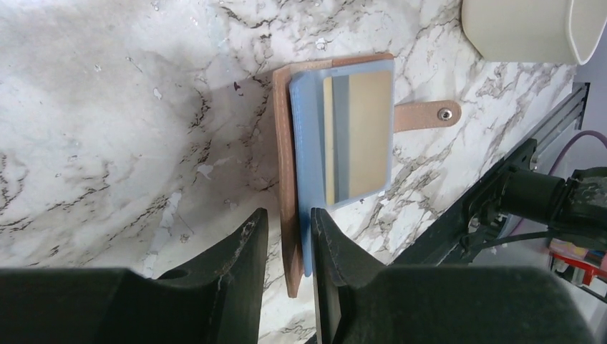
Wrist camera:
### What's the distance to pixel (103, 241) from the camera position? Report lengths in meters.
Roughly 0.141 m.

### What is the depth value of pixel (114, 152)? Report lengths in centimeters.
Its depth is about 13.5 cm.

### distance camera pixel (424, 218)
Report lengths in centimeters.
32.5 cm from the camera.

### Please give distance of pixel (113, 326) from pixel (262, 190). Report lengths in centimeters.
Just about 15.6 cm.

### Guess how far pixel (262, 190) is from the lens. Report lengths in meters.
0.189 m, roughly.

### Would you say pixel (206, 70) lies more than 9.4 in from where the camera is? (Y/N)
N

